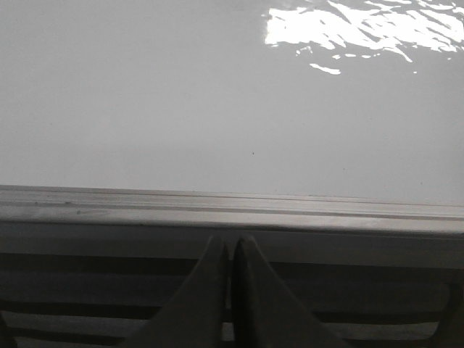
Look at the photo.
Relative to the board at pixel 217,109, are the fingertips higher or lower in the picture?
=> Lower.
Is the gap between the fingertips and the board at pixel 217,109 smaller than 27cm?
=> Yes.
